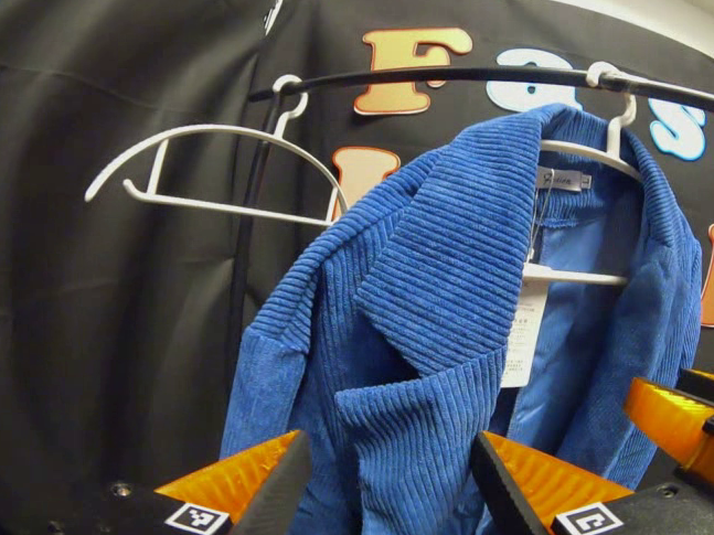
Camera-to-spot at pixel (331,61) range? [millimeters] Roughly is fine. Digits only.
807
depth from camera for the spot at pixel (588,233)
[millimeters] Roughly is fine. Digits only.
220
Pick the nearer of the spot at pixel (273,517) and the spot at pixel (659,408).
spot at pixel (273,517)
